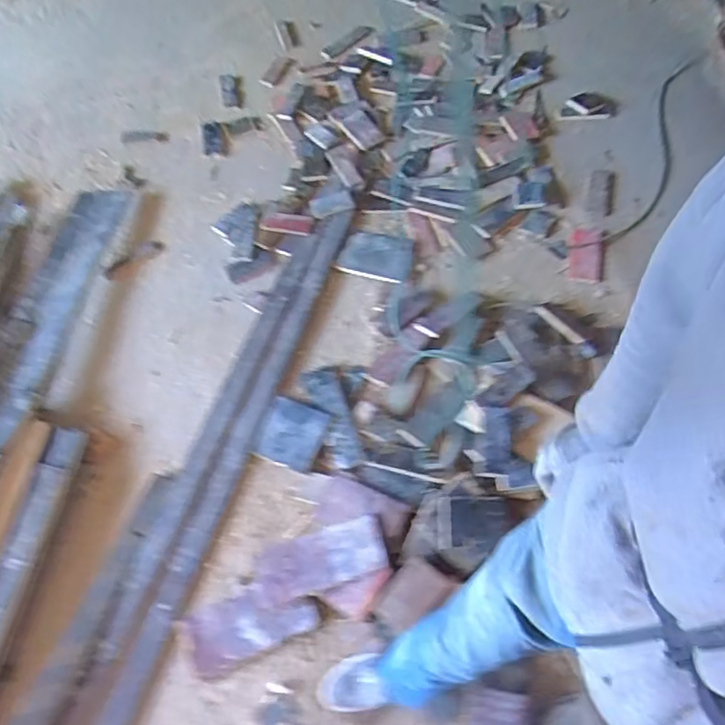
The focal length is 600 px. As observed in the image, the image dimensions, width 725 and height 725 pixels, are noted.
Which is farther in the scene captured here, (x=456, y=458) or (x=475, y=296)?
(x=475, y=296)

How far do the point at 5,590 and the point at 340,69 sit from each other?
2.193m

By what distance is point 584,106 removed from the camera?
2.115 metres

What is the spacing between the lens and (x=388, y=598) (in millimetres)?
1401

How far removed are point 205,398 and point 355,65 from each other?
62.26 inches

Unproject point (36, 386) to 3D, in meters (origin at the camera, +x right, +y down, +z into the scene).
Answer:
(-0.952, 0.071, 1.752)

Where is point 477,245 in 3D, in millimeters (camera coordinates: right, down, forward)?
(371, -377, 1939)

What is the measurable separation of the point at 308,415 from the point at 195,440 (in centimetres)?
33.7

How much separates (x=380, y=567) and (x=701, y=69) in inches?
83.58

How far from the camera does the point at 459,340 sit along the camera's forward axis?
5.656 feet

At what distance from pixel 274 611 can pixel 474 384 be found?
2.505 feet

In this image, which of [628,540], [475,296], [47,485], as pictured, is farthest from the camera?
[475,296]

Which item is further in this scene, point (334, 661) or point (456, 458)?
point (456, 458)

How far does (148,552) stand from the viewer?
150.8 cm

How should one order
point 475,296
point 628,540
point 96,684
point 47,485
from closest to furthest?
point 628,540 < point 96,684 < point 47,485 < point 475,296

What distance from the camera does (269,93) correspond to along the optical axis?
8.204ft

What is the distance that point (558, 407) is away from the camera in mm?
1560

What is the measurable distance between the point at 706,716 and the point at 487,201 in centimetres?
174.6

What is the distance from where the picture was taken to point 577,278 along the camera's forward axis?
1801 mm

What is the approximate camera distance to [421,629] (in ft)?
3.482

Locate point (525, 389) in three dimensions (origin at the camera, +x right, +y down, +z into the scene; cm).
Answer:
(43.5, 7.2, 160.0)

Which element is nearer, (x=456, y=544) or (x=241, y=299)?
(x=456, y=544)

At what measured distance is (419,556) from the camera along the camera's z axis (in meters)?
1.425
